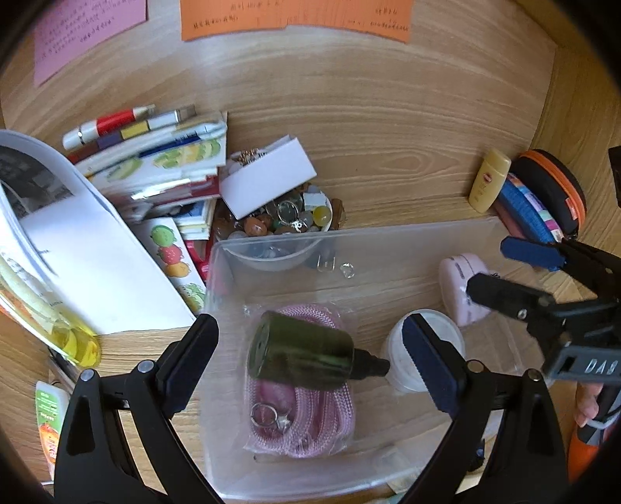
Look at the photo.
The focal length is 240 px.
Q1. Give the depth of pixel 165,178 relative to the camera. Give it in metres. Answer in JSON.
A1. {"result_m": 0.107}

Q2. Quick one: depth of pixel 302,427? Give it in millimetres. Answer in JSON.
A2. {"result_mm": 121}

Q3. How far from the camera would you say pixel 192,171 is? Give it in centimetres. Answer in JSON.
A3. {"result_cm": 11.1}

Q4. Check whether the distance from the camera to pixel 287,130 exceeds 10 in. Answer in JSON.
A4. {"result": false}

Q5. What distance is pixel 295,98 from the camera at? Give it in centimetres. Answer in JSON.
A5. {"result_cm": 16.8}

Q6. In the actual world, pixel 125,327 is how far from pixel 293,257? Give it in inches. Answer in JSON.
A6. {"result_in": 7.3}

